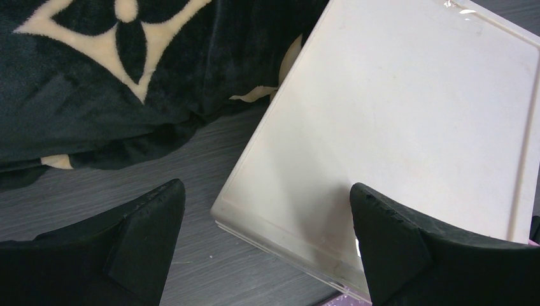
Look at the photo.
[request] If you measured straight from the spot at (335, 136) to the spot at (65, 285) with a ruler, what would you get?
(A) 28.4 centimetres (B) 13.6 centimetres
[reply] B
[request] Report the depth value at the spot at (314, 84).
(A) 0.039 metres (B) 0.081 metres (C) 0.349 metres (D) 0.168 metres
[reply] D
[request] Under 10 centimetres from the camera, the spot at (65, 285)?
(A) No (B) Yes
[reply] B
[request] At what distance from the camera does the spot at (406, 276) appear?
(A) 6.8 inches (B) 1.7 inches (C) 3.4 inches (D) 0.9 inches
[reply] C
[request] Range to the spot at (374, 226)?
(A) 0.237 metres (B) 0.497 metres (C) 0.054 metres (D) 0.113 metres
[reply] D
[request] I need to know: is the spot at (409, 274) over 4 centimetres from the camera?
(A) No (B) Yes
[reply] B
